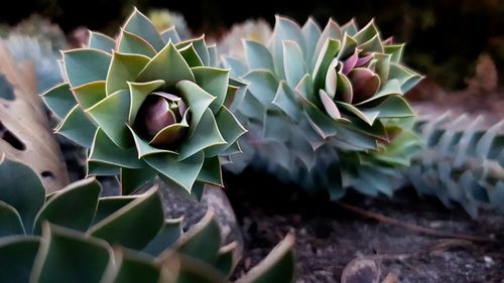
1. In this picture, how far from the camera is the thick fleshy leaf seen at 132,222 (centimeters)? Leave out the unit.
23.9
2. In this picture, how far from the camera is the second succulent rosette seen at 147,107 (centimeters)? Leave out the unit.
28.8
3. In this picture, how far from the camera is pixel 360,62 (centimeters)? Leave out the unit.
33.0
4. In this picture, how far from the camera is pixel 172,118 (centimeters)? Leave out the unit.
28.2
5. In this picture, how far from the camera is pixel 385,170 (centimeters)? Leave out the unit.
37.7
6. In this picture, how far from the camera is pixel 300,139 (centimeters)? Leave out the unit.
35.2
